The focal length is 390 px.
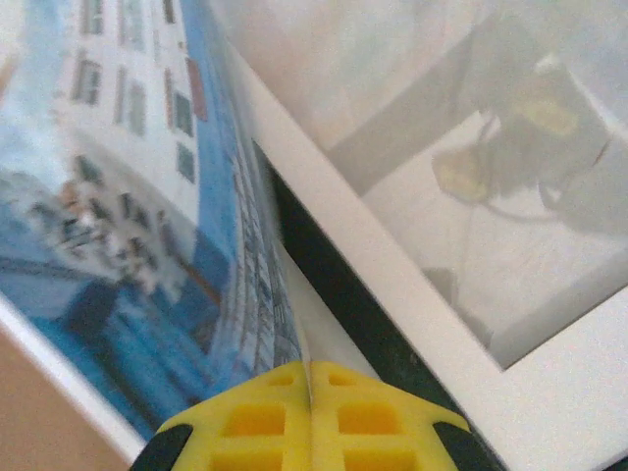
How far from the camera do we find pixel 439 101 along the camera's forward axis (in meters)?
0.210

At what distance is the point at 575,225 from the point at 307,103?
0.158 meters

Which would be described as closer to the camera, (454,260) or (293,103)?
(454,260)

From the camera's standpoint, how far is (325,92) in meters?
0.231

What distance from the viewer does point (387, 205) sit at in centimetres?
21.3

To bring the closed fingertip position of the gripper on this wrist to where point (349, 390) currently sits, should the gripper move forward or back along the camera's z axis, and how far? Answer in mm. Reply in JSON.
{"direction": "back", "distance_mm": 19}

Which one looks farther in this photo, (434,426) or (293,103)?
(293,103)

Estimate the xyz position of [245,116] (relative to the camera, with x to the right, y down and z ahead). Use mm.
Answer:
(-38, -72, 231)

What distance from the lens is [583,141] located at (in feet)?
0.610

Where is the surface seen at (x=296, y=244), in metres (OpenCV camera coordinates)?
(-0.006, 0.004, 0.201)

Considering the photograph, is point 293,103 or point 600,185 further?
point 293,103

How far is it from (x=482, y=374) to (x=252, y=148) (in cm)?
17.4

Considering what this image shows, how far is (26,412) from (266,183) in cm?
24.6

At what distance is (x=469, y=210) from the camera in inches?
7.84

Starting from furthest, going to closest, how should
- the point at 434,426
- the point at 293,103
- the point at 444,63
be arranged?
the point at 293,103
the point at 444,63
the point at 434,426

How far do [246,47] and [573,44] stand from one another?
18.6 cm

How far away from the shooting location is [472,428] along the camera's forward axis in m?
0.174

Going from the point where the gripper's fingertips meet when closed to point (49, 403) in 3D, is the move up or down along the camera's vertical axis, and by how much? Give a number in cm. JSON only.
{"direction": "down", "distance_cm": 8.4}

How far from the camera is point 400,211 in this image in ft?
0.689

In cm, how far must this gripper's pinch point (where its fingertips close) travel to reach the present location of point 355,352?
12.3

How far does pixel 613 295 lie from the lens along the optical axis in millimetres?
172

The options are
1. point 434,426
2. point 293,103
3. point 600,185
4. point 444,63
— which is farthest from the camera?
point 293,103

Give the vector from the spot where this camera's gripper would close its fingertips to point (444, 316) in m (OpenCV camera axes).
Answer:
(0.065, 0.003, 0.093)

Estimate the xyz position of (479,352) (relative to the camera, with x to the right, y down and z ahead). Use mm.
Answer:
(80, 54, 179)

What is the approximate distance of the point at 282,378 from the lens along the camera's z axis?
81mm

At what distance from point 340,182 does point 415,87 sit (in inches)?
2.73

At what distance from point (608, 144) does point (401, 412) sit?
0.616 feet
